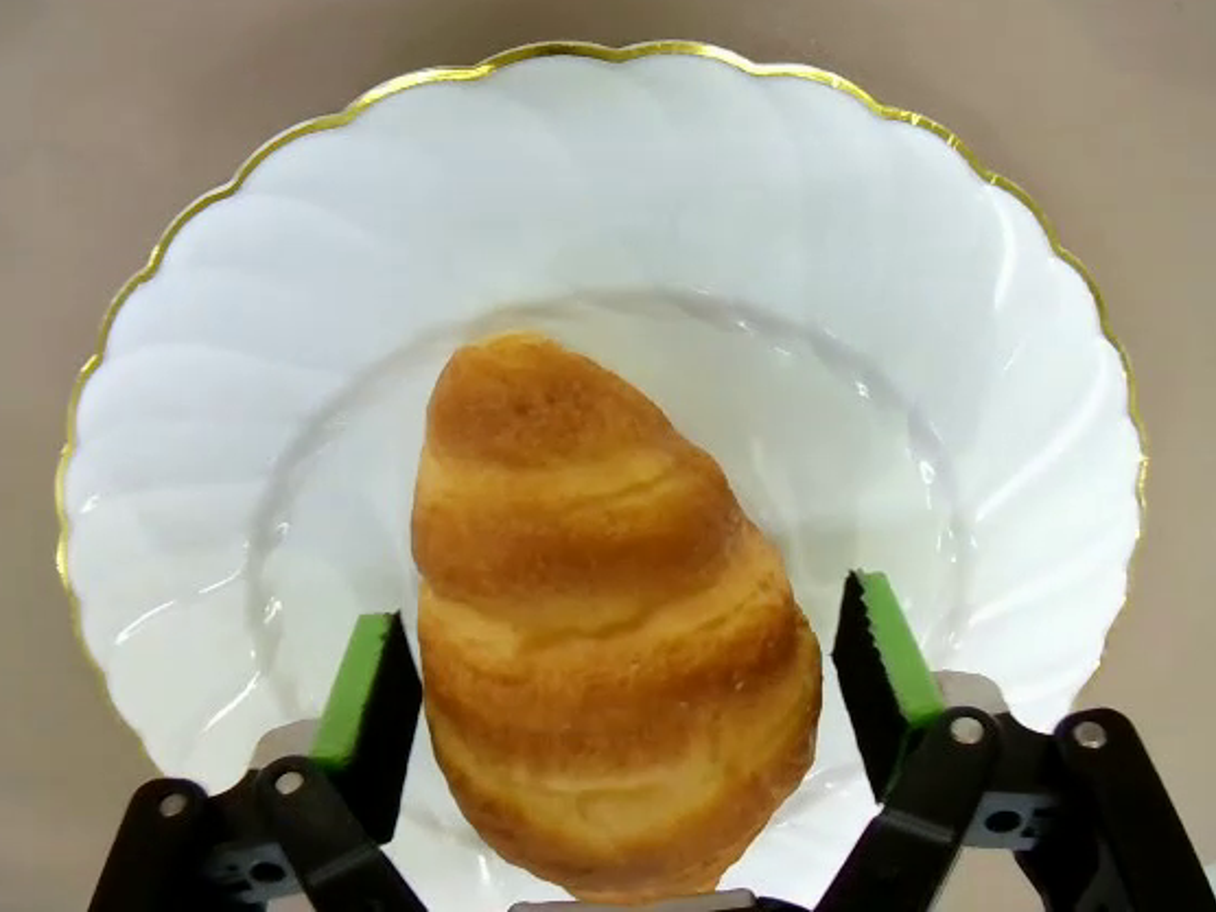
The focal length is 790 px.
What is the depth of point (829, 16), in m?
0.113
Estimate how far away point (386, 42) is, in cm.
11.5
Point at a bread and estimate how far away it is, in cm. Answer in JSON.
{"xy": [602, 637], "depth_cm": 10.7}
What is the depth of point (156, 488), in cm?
13.3
